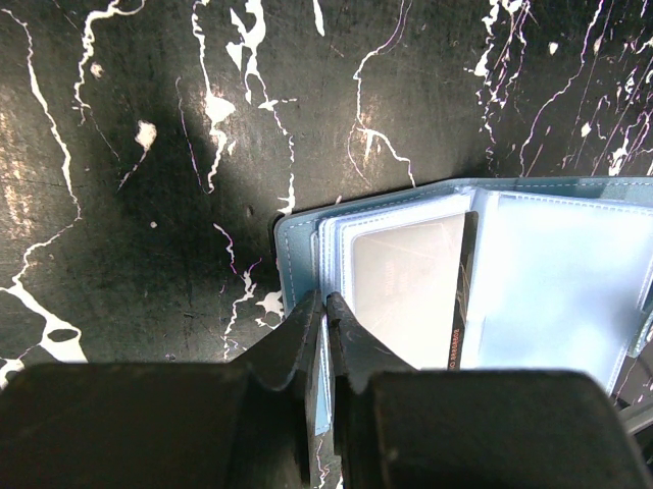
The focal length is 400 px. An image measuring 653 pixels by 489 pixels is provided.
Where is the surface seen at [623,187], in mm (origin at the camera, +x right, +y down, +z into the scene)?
(110, -22, 146)

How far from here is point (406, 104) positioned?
0.138 metres

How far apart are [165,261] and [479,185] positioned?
0.120m

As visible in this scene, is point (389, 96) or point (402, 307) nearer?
point (389, 96)

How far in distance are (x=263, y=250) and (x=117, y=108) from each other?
0.060 meters

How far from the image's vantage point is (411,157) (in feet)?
0.487

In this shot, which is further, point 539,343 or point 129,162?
point 539,343

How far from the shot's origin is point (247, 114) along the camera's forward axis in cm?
11.7

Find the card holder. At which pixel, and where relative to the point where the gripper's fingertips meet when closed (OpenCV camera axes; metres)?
[551,276], offset (0.092, -0.008, 0.010)

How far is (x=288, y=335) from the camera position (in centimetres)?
9.8

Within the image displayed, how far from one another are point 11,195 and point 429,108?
0.130 metres

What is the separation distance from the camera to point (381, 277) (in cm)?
15.8

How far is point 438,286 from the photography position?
6.76 inches

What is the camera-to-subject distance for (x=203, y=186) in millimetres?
120

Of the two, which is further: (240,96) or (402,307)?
(402,307)

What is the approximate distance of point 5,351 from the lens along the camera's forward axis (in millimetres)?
114

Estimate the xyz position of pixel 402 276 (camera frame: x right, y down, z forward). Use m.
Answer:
(0.030, 0.012, 0.162)

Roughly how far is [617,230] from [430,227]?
0.066 meters
